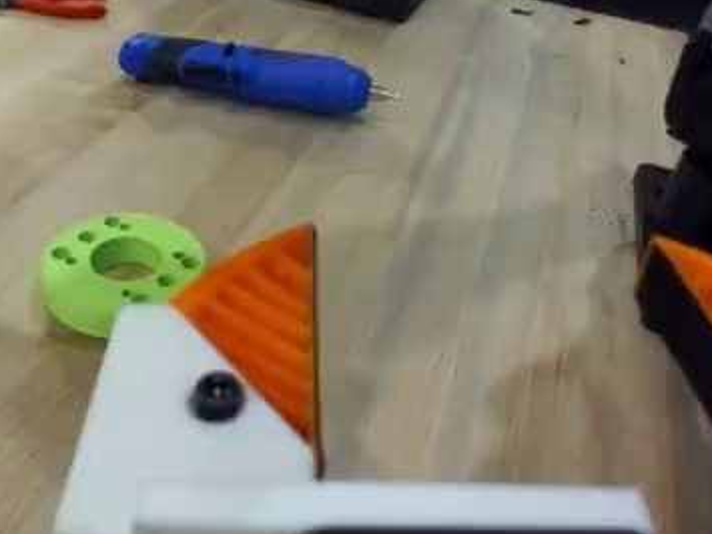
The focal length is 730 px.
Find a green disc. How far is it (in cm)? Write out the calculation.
Location: (123, 259)
Edges: (46, 307), (183, 226)
Size in the image = √((183 - 46)² + (307 - 226)²) = 159 px
True size ≈ 8.8 cm
Depth = focal length × true size / size in the image = 730 × 8.8 / 159 = 40.4 cm
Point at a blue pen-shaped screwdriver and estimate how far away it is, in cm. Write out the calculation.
Location: (305, 83)
Edges: (118, 57), (396, 95)
Size in the image = √((396 - 118)² + (95 - 57)²) = 281 px
True size ≈ 23.7 cm
Depth = focal length × true size / size in the image = 730 × 23.7 / 281 = 61.6 cm
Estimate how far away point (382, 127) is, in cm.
59.4
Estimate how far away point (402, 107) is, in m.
0.630
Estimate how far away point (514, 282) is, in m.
0.453
